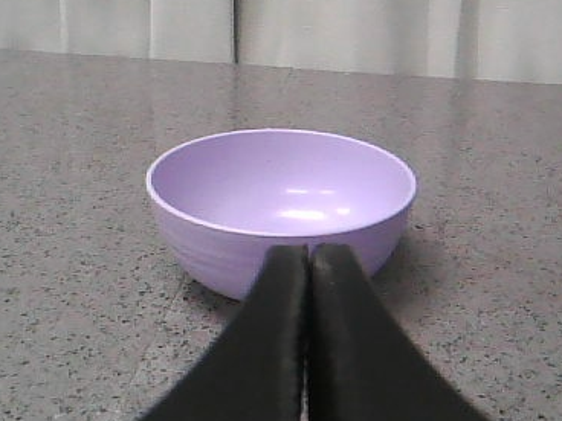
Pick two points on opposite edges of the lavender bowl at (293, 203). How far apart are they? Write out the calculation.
True span: about 12.5 cm
Opposite edges: (159, 229), (414, 181)
Span in the image = sqrt((414 - 159)^2 + (229 - 181)^2) = 259 px
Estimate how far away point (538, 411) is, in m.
0.300
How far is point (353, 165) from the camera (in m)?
0.420
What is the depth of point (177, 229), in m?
0.332
